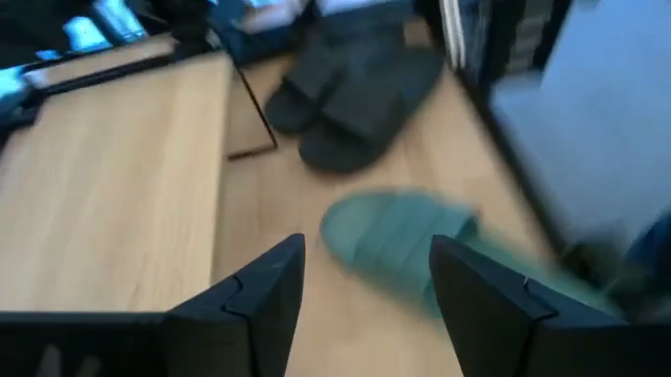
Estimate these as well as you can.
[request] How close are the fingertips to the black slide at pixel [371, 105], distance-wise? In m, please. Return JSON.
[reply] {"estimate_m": 0.300}
